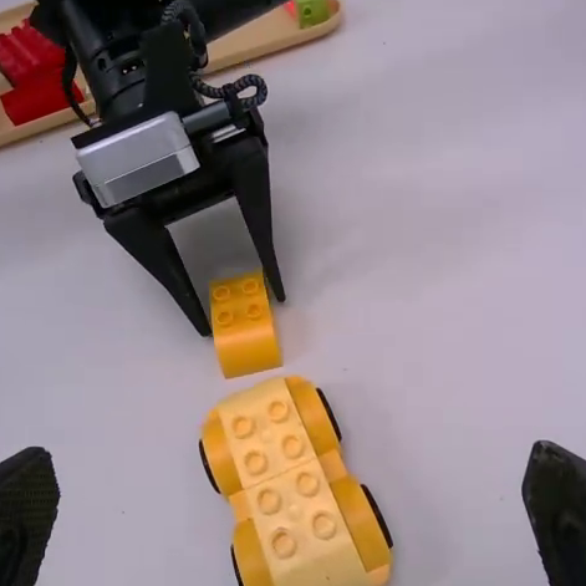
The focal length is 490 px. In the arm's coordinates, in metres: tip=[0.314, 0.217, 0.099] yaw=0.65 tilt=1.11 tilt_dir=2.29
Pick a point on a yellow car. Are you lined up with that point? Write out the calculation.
Yellow car: pixel (310, 529)
Spot straight below the gripper: (329, 555)
Error right in the picture ~ -0.006 m
Error up in the picture ~ 0.008 m
Picture right, in the arm's axes = (cos(yaw), sin(yaw)) = (cos(0.65), sin(0.65)) = (0.796, 0.605)
Picture up, in the arm's axes = (-sin(yaw), cos(yaw)) = (-0.605, 0.796)
Move = error right * picture right + error up * picture up = -0.006 * (0.796, 0.605) + 0.008 * (-0.605, 0.796) = (-0.010, 0.003) m
Goal = tip + move = (0.314, 0.217) + (-0.010, 0.003) = (0.304, 0.220) m
Distance to move = sqrt((-0.010)**2 + 0.003**2) = 0.010 m
Lined up (within 0.02 m)? 0.010 < 0.02, so yes
